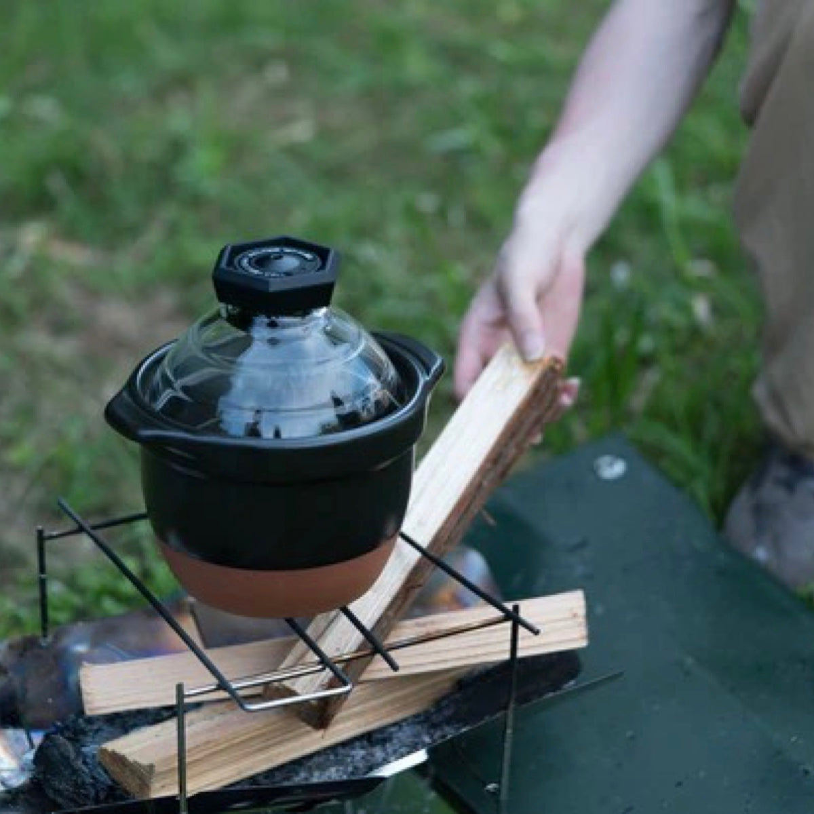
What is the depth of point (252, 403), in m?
1.374
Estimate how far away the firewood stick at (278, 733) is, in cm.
148.7
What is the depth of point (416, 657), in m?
1.529
